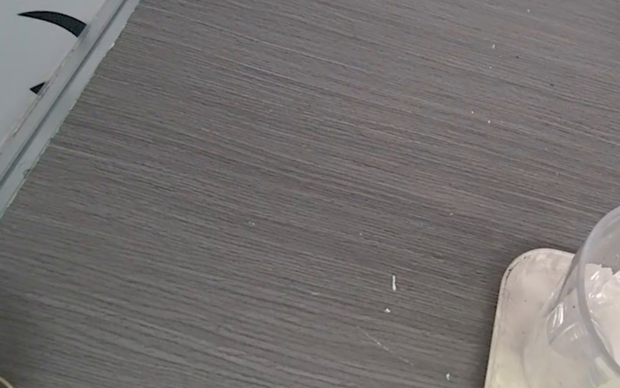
is the spot at (416, 37) behind the spot at (249, 276) depth-wise
Return a boolean.
=> True
is the spot at (336, 171) behind the spot at (520, 288) depth-wise
Return a boolean.
=> True
The spot at (253, 294) from the spot at (416, 37), distance in centimetres?
=> 23.0
Could you estimate how far the spot at (253, 294) is from the camera in centimetres?
=> 33.3
